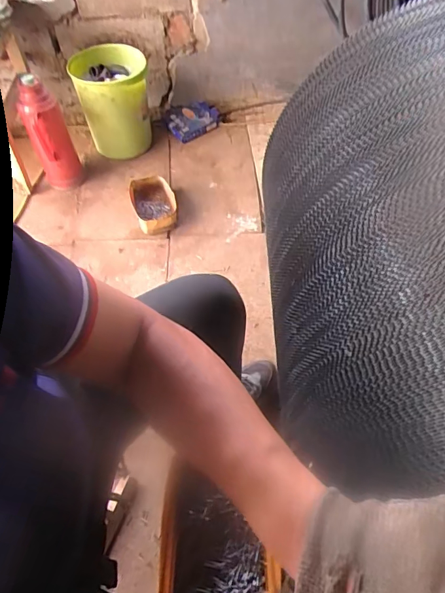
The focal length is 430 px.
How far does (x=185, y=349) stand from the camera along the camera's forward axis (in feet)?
1.267

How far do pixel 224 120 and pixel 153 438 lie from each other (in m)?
1.089

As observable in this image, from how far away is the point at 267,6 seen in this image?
1303 mm

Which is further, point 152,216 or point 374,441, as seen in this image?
point 152,216

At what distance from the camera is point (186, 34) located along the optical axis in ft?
4.305

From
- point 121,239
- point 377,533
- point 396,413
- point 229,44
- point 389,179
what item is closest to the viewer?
point 377,533

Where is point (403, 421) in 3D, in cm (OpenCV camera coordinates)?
(15.7, 10.8, 37.1)

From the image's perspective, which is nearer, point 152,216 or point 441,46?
point 441,46

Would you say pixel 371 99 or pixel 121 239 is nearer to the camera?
pixel 371 99

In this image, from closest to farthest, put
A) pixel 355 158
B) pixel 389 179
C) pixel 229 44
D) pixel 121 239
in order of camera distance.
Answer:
pixel 389 179 < pixel 355 158 < pixel 121 239 < pixel 229 44

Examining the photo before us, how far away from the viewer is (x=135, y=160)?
140.3cm

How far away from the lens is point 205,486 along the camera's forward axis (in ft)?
1.672

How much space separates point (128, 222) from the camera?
1260 millimetres

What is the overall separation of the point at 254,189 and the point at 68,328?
108.8 centimetres

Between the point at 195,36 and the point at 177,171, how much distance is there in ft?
1.349

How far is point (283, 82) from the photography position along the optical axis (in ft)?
4.841

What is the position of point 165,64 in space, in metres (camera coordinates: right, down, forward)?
(-0.185, -0.750, 1.383)

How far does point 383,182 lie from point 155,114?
3.934ft

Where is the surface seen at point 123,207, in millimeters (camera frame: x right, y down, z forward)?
(-297, -268, 1282)

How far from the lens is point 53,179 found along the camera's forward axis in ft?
4.299

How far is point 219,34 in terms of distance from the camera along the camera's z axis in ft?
4.444

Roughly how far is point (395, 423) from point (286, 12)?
135.8 cm

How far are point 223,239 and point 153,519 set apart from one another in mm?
729
